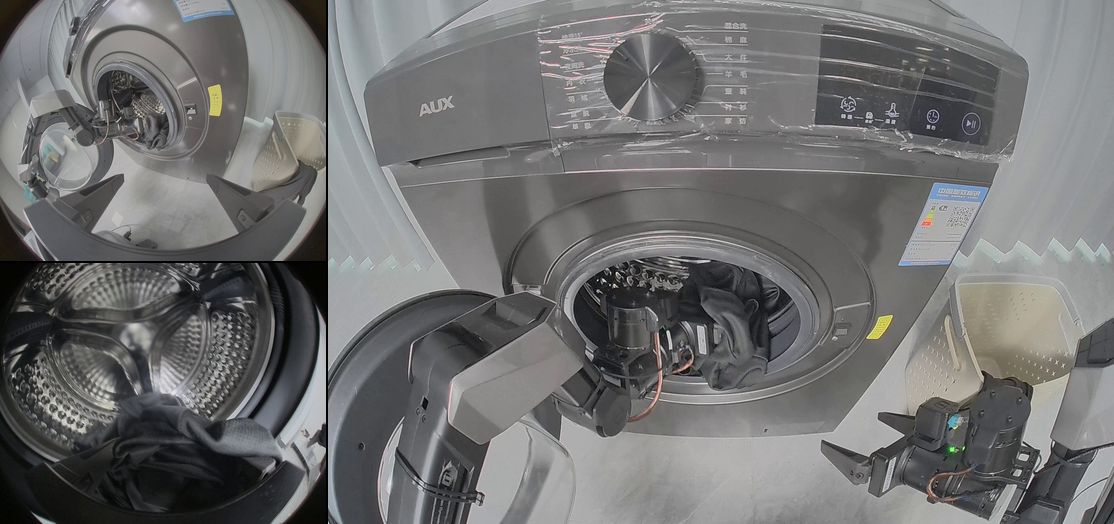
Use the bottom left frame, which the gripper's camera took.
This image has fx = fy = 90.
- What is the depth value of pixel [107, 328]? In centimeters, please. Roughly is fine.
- About 15 centimeters
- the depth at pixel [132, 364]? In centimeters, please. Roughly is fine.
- About 22 centimeters
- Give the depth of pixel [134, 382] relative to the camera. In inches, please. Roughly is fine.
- About 10 inches
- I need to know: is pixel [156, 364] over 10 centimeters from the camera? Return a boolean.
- True
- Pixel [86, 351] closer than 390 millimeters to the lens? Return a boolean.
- True
